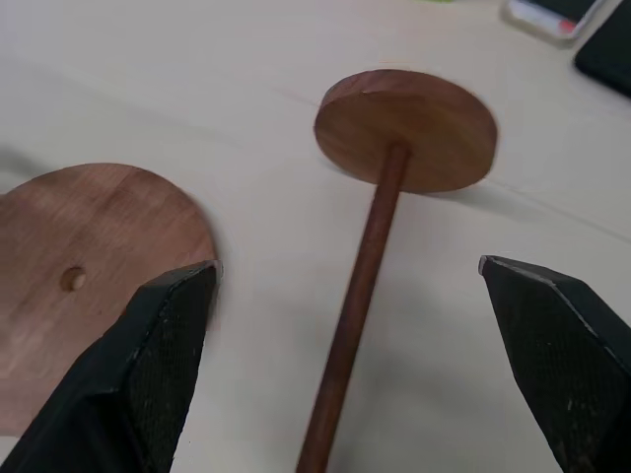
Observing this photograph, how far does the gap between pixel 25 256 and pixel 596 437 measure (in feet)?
0.82

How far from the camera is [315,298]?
204 mm

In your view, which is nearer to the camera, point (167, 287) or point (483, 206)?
point (167, 287)

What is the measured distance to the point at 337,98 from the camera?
0.575 feet

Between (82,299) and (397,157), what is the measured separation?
0.18 m

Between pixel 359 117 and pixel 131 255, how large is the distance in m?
0.14

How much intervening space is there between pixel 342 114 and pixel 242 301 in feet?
0.36

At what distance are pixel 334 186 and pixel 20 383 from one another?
0.626 feet

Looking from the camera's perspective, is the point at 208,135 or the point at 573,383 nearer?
the point at 573,383

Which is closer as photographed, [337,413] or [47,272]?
[337,413]

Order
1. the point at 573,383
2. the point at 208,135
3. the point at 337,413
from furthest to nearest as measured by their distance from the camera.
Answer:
the point at 208,135, the point at 337,413, the point at 573,383

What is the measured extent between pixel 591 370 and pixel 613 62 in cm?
34.2

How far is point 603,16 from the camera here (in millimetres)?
328

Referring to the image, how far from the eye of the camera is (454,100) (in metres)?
0.16

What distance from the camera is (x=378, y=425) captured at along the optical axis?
16.0 cm

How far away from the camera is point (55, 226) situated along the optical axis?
21.6 centimetres

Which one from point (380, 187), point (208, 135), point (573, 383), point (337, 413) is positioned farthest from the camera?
point (208, 135)

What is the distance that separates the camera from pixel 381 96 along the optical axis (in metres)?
0.17

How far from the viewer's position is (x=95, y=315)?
0.20m

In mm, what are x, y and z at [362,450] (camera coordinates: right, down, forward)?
(21, 87, 157)

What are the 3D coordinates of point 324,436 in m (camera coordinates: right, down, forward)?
(0.005, 0.076, 0.146)

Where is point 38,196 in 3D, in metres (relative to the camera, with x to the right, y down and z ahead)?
(-0.158, -0.023, 0.224)

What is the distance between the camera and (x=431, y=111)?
0.17 m
